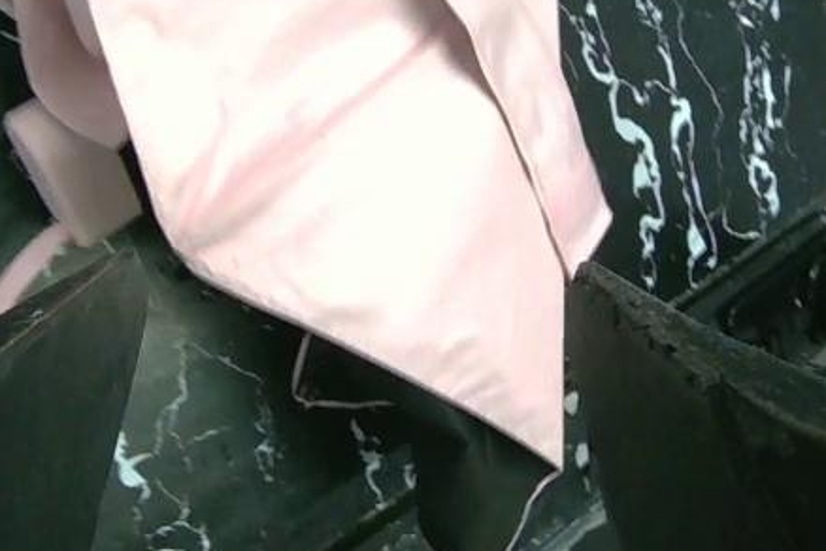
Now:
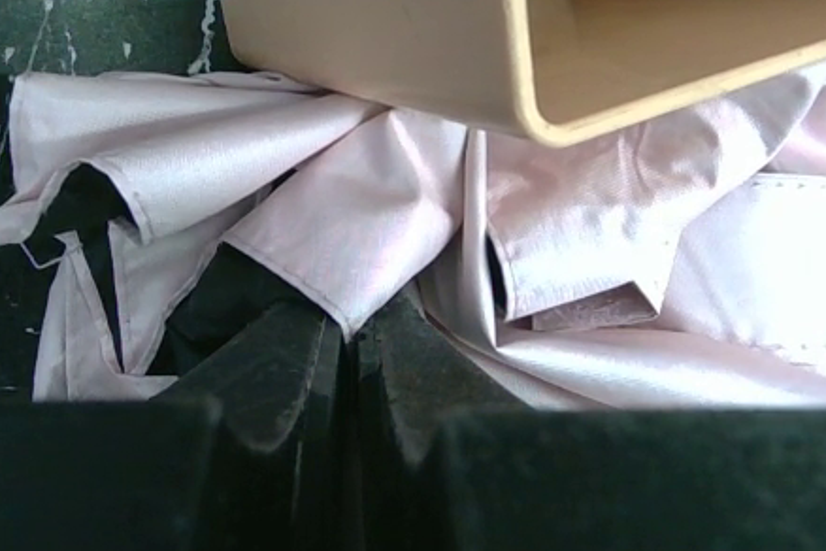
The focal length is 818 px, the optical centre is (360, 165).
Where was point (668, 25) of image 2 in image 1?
out of view
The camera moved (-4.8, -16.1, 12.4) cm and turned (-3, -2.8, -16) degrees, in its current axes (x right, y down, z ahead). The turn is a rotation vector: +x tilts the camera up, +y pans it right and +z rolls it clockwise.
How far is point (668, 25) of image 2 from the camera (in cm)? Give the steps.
Same point in image 1: out of view, so can't triangulate
Estimated depth ≈ 12.1 cm
